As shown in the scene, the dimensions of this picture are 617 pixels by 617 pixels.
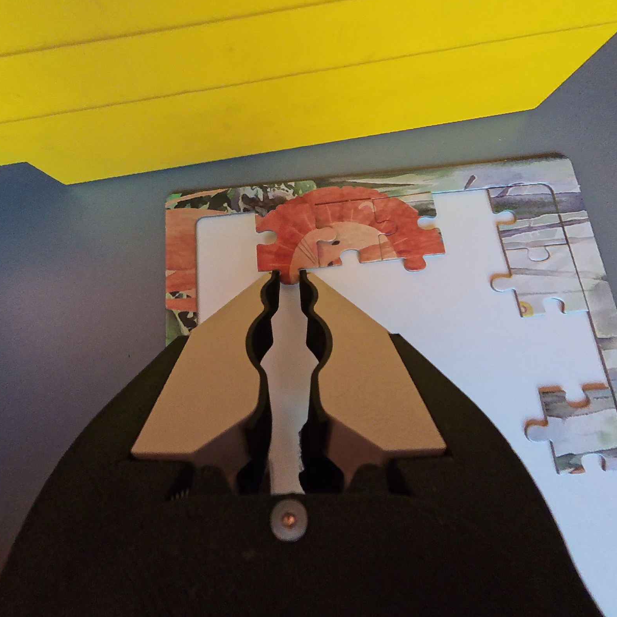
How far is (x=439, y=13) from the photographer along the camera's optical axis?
0.350ft

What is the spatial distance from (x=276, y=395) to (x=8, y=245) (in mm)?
165

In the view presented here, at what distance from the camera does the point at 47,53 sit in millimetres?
93

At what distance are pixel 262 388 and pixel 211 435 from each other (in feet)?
0.055

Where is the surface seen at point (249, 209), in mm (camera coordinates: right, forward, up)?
(-32, 165, 53)

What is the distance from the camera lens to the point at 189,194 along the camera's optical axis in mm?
167

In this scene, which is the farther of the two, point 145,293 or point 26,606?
point 145,293

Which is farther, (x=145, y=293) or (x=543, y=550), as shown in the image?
(x=145, y=293)

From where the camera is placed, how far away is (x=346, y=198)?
0.167m

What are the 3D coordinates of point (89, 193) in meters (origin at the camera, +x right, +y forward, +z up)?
(-0.121, 0.167, 0.064)

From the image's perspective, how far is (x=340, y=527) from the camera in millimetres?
50

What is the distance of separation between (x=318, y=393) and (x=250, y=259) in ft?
0.329

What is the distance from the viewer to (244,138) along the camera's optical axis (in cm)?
15.2

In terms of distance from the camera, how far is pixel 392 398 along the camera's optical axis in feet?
0.251

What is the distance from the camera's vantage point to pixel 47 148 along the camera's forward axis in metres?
0.134

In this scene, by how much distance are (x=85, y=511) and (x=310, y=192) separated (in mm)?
155

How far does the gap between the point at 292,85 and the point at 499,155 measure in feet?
0.392

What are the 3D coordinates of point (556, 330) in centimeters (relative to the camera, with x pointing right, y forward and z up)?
(11.7, 15.5, -1.0)

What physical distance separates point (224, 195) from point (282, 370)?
0.098 metres

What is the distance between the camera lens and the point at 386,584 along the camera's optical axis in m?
0.045
